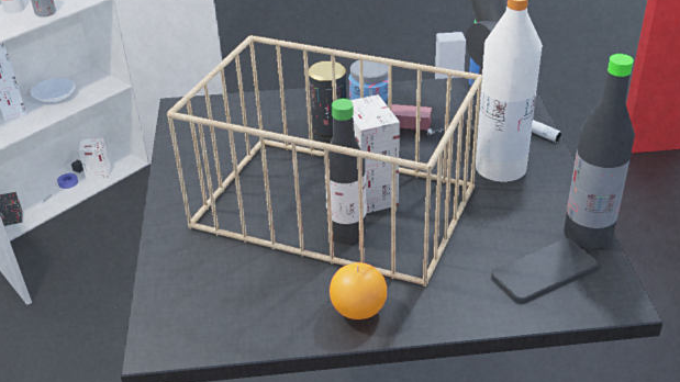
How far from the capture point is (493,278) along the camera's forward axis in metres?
1.230

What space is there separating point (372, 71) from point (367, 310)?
482mm

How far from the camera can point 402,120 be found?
1562 millimetres

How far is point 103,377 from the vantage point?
223.3cm

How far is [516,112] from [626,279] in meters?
0.315

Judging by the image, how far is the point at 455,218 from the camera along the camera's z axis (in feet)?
4.368

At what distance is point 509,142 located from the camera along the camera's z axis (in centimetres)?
137.9

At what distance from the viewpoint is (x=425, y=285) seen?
4.022 feet

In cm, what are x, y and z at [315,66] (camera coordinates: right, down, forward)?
(-4.2, -22.1, 151.7)

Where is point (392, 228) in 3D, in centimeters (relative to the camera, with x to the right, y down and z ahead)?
(7.4, 5.3, 118.6)

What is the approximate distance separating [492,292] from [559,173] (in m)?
0.327

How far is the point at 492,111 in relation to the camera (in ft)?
4.456

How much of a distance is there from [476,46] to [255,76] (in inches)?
14.82

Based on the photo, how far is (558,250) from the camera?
49.88 inches

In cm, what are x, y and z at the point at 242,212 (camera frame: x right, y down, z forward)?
(-14.7, 3.2, 128.8)

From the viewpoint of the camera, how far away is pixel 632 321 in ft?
3.789
